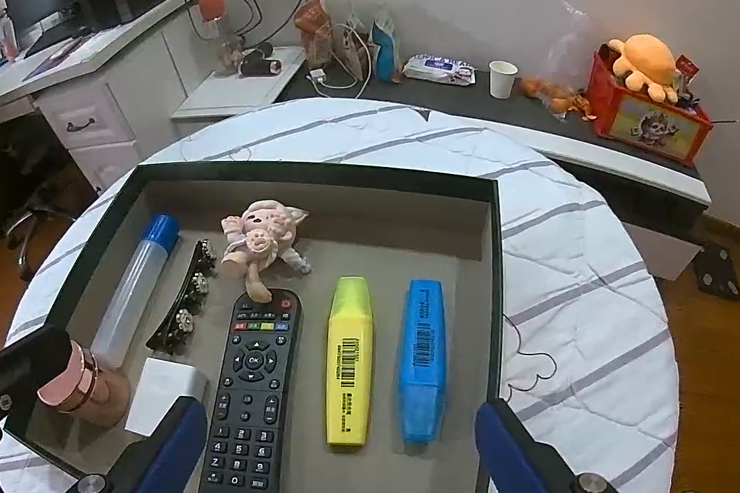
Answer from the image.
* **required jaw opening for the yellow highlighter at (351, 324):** 25 mm
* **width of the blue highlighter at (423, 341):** 26 mm
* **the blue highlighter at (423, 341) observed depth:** 225 mm
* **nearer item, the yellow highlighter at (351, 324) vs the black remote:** the black remote
